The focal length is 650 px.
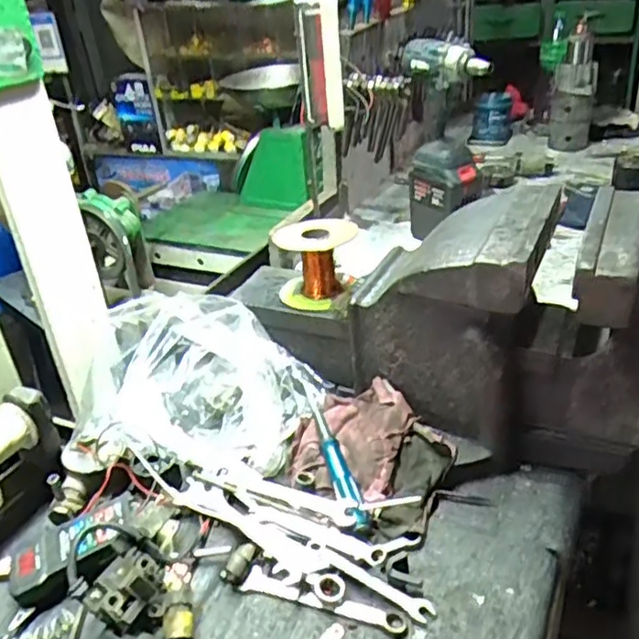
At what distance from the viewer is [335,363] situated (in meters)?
0.776

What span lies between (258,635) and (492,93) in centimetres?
137.4

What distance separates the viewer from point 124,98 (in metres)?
1.848

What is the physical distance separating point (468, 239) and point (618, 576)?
38.43 inches

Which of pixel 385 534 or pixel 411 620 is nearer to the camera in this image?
pixel 411 620

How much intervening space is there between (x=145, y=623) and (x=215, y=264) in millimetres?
1004

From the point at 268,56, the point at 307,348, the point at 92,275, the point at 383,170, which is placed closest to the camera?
the point at 307,348

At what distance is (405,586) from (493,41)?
211.3 centimetres

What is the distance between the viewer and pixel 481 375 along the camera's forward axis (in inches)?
25.99

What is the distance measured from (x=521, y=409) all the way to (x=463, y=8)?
4.608ft

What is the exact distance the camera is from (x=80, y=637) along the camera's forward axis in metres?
0.577

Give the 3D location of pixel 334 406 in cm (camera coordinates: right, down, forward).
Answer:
(1.7, 9.9, 73.5)

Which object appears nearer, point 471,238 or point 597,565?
point 471,238

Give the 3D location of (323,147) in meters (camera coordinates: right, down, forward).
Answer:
(0.008, -0.313, 1.190)

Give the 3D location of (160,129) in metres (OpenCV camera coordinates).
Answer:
(-0.450, -0.538, 1.845)

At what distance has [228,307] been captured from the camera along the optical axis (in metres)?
0.794

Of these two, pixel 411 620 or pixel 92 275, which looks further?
pixel 92 275

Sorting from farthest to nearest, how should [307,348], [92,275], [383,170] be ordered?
1. [383,170]
2. [92,275]
3. [307,348]

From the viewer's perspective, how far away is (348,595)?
59.4 centimetres

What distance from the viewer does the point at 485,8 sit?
2074mm

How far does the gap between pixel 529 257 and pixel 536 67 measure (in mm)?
1315

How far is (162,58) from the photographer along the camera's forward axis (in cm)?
176.8

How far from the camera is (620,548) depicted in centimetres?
129.5
